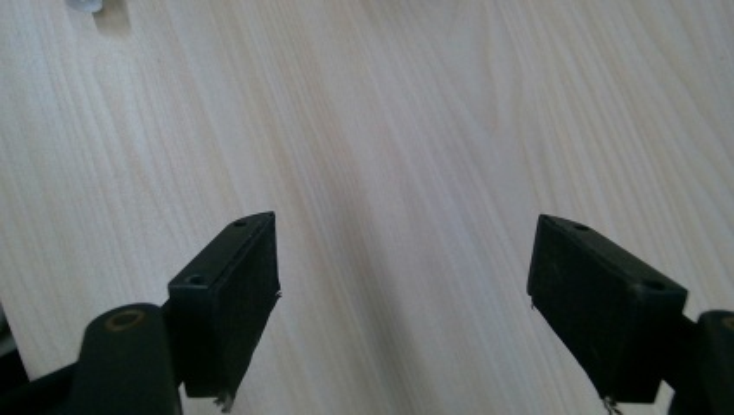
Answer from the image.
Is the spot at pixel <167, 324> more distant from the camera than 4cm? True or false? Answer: true
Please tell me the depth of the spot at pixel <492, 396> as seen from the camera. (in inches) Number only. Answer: 7.5
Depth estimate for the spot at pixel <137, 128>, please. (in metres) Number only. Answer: 0.171
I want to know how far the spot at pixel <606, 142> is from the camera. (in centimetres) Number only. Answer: 20.6
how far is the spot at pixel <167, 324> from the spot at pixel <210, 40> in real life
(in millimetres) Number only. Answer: 155
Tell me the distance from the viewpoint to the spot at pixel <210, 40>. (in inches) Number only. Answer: 7.0
